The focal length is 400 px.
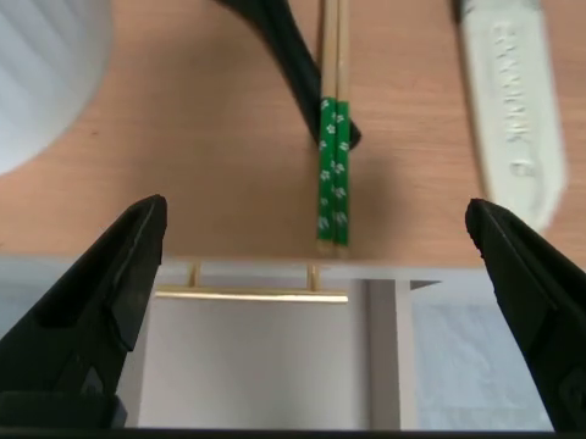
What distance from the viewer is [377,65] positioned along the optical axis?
0.252m

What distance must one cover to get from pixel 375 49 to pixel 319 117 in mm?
64

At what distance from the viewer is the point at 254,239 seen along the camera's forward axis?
21.8 cm

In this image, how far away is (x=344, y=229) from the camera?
0.221 meters

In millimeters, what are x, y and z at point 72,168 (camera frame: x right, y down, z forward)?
(-122, -28, 219)

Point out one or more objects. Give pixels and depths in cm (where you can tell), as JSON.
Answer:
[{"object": "black handle", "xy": [282, 55]}, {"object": "green-tipped chopsticks", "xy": [331, 171], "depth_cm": 22.6}]

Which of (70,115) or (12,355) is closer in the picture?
(12,355)

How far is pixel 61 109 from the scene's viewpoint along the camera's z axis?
0.190 metres

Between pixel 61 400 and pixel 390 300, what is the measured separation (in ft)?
1.487

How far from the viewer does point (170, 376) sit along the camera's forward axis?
0.565m

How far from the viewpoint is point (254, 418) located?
55.7 centimetres

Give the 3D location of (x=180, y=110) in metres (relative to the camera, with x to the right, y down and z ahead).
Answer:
(-0.067, -0.065, 0.236)

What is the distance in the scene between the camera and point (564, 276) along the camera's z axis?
9.1cm

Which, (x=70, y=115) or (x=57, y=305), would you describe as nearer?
(x=57, y=305)

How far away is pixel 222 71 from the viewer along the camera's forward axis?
245 mm

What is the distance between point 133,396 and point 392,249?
16.85 inches

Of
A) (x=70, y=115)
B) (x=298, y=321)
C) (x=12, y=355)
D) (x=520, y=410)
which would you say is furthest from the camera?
(x=520, y=410)

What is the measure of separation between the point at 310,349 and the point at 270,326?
2.69 inches
